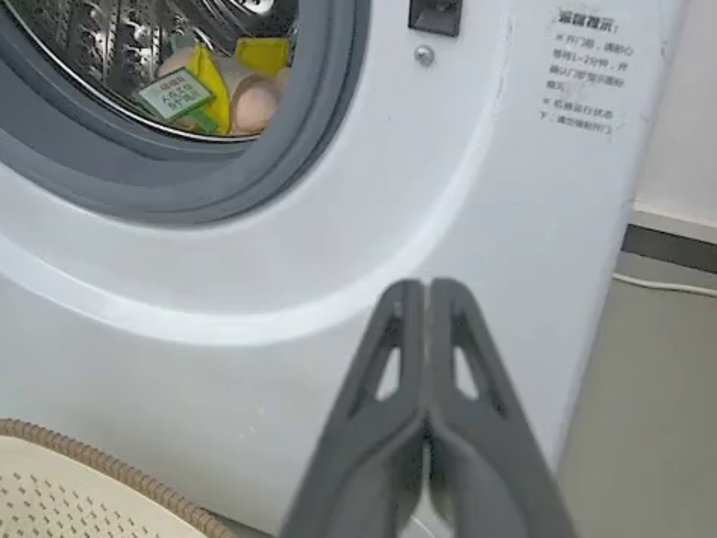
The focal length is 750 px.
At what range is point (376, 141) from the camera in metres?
0.363

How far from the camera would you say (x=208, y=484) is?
1.984 ft

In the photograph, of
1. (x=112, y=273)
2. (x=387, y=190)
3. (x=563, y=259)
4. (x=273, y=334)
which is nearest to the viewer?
(x=563, y=259)

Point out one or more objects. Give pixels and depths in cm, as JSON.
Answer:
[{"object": "basket", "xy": [47, 523], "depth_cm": 60.8}]

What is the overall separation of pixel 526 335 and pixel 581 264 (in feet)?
0.182

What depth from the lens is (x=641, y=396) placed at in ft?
2.512

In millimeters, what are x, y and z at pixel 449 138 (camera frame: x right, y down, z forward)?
(42, -61, 341)

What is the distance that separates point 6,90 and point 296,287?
24.0 centimetres

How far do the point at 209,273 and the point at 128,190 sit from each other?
70 millimetres

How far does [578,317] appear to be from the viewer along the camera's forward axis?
34.9 cm

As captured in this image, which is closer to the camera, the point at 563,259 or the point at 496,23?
the point at 496,23

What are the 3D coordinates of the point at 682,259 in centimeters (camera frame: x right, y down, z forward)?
(40.6, -1.2, 90.6)

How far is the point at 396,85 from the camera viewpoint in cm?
34.1

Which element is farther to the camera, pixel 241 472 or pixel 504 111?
pixel 241 472

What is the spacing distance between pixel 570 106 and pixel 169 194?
0.251 metres

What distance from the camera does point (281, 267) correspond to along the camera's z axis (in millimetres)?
443

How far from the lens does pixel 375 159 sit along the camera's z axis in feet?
1.212

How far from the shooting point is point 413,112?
344mm
